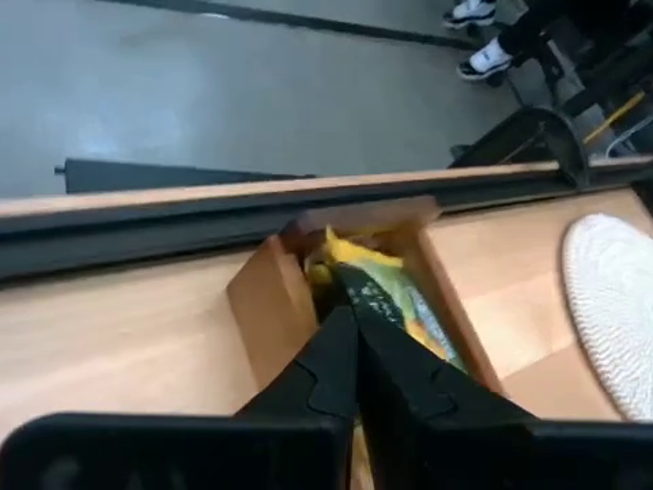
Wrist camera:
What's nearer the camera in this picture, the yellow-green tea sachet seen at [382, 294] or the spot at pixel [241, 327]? The yellow-green tea sachet seen at [382, 294].
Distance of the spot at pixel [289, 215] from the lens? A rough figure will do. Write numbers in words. Twenty centimetres.
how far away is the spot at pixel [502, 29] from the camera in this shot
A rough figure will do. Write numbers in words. Two hundred thirty-three centimetres.
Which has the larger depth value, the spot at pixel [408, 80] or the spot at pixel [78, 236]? The spot at pixel [408, 80].
